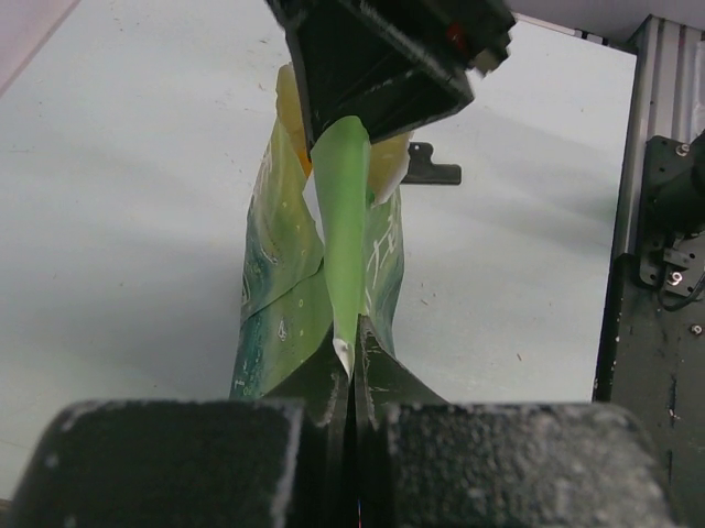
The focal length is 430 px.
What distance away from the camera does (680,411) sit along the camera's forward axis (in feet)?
1.340

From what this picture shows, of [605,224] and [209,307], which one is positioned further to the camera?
[605,224]

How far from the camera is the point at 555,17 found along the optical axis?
631 mm

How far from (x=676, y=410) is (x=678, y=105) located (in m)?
0.381

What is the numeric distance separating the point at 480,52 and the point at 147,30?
0.543 meters

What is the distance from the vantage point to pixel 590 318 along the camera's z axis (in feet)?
1.440

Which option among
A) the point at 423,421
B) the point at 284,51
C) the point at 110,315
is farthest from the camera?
the point at 284,51

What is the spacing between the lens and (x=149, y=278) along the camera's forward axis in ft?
1.368

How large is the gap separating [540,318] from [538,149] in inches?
8.08

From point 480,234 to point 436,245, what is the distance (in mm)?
51

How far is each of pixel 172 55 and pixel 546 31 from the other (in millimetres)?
484

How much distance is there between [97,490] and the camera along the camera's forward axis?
0.036 m

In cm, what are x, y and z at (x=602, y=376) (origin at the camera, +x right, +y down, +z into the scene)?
(23.9, 10.6, 42.2)

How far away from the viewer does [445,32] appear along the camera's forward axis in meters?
0.133

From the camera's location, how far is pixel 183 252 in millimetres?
429

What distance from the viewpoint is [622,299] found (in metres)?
0.446

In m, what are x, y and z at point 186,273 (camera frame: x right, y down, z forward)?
(-0.168, 0.005, 0.422)

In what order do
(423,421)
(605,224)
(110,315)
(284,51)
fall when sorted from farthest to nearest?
(284,51), (605,224), (110,315), (423,421)

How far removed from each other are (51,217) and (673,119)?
0.724 m

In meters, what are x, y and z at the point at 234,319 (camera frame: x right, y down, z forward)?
(-0.118, 0.049, 0.410)

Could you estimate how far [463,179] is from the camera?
0.483 metres

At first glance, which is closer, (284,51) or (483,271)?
(483,271)
